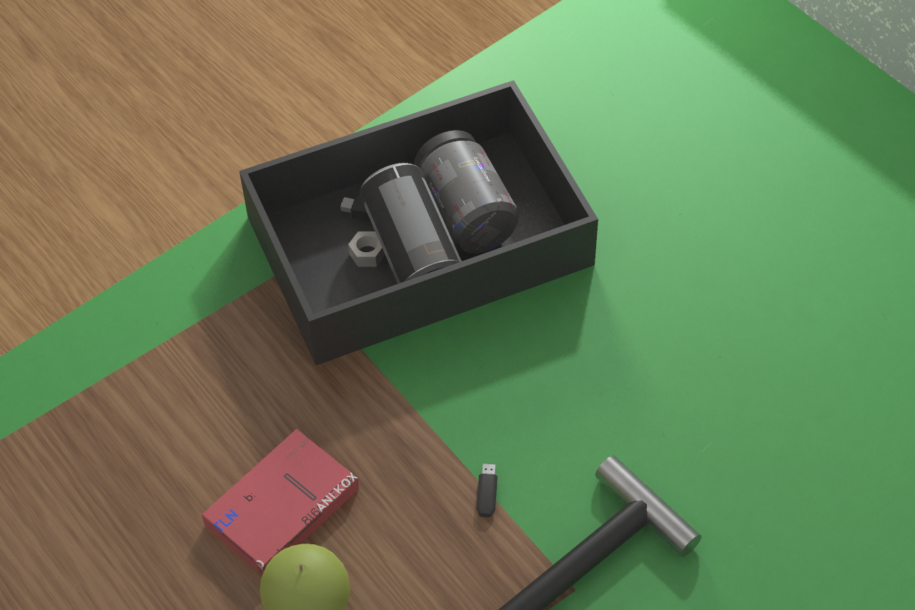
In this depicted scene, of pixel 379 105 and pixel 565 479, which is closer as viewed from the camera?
pixel 565 479

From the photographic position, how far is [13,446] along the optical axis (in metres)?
1.666

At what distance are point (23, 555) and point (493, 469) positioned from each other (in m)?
0.435

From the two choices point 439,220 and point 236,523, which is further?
point 439,220

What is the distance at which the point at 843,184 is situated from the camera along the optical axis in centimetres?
183.2

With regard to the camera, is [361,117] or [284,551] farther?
[361,117]

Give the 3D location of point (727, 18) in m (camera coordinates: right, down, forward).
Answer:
(0.302, -0.321, 1.973)

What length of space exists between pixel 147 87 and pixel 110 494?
1.450m

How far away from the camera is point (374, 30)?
303.2cm

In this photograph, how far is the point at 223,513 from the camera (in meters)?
1.595

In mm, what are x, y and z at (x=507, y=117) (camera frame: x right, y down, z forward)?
(53, -197, 1856)

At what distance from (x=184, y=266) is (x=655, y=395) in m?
0.492

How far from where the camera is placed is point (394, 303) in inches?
66.34

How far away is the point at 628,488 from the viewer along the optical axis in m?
1.599

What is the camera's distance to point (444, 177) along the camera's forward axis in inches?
69.11

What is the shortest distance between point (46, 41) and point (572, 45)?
1371mm

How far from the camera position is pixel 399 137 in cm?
181.0
